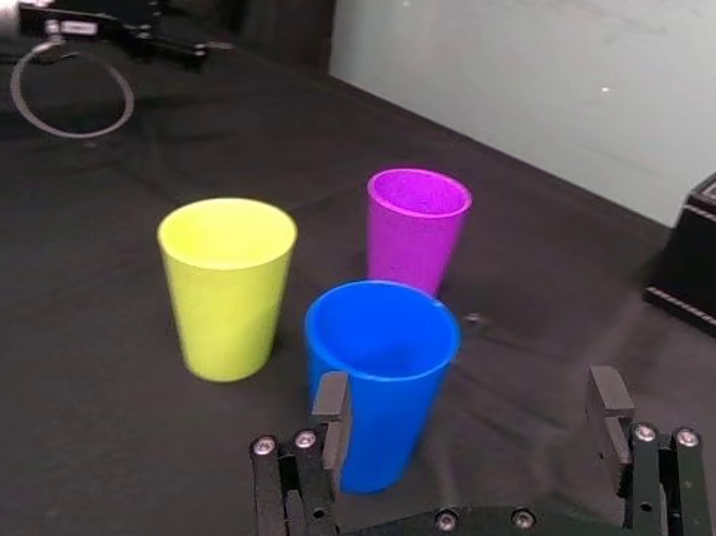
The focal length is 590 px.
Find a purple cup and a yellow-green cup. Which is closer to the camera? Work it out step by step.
Purple cup: pixel (398, 245), depth ≈ 35.1 cm
Yellow-green cup: pixel (226, 245), depth ≈ 31.7 cm
Depths: 31.7 < 35.1
Closer to the camera: yellow-green cup
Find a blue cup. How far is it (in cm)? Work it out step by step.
Location: (388, 334)
Endpoints: (377, 281), (396, 481)
Apparent size = √((396 − 377)² + (481 − 281)²) = 201 px
Actual size ≈ 9.3 cm
Distance = focal length × actual size / apparent size = 590 × 9.3 / 201 = 27.3 cm
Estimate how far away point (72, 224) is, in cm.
40.6
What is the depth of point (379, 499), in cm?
26.6
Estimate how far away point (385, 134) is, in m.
0.658
